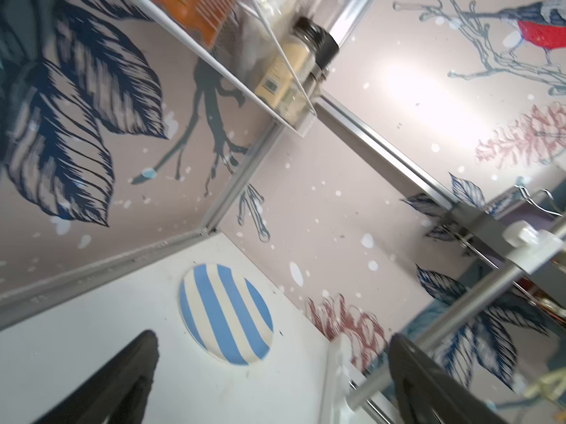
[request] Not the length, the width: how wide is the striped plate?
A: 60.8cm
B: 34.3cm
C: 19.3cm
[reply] C: 19.3cm
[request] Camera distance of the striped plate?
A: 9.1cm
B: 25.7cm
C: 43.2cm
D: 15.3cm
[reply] C: 43.2cm
